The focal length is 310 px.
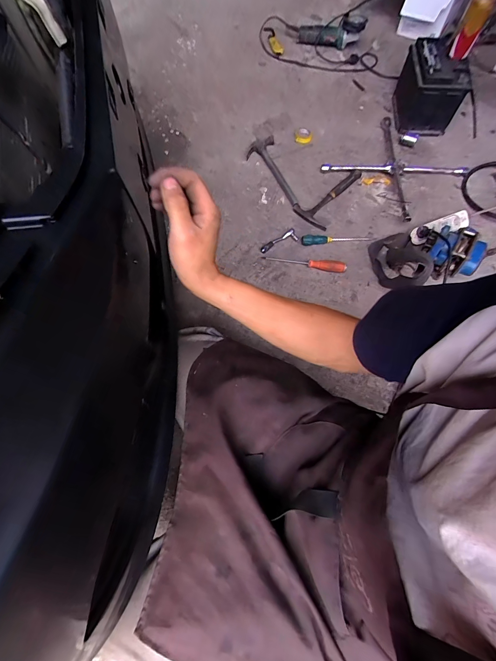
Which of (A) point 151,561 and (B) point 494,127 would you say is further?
(B) point 494,127

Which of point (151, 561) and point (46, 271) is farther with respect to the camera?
point (151, 561)

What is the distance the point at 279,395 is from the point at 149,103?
1348 mm

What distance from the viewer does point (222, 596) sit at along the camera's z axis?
0.423 m

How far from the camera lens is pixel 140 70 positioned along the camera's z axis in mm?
1282

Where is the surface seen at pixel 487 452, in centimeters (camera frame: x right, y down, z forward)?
(15.1, 7.7, 19.4)

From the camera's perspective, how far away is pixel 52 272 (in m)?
0.364

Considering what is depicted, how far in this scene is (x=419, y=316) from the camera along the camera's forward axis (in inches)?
14.89

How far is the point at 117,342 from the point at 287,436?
30.1 cm

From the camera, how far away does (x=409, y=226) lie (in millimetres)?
984

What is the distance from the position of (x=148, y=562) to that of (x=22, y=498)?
264mm

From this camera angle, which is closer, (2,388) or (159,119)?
(2,388)

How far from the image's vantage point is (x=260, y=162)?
1108mm

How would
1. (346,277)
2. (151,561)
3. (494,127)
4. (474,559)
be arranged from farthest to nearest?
(494,127), (346,277), (151,561), (474,559)

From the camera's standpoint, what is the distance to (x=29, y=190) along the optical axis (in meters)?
0.511

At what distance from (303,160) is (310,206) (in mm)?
204

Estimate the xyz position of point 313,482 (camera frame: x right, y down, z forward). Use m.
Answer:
(0.093, 0.219, 0.440)

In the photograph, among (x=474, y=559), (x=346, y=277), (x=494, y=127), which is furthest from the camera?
(x=494, y=127)

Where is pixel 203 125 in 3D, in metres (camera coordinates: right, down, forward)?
(-0.175, -0.800, 1.195)

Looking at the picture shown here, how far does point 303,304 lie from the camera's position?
0.418 metres

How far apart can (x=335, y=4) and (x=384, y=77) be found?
1.391 feet

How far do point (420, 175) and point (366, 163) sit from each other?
0.188 meters

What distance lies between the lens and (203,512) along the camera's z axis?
1.625 ft
